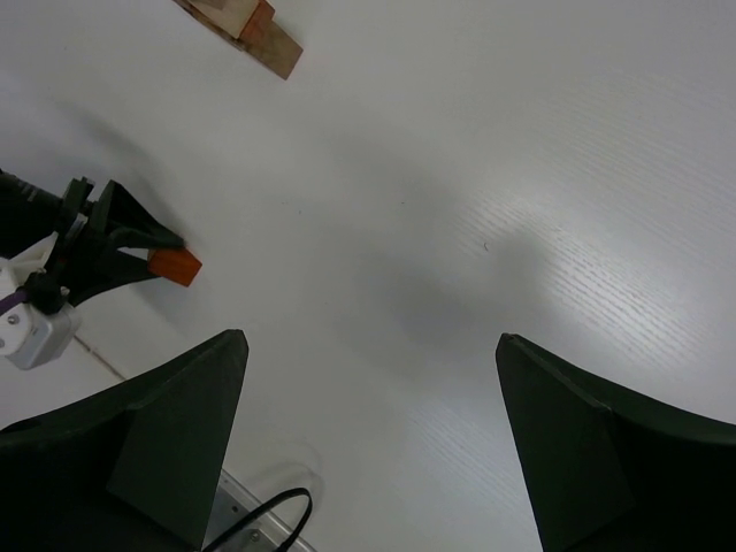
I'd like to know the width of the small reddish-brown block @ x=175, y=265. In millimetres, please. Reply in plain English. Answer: 30 millimeters or so.
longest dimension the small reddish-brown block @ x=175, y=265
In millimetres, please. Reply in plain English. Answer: I make the small reddish-brown block @ x=175, y=265 about 44 millimeters.
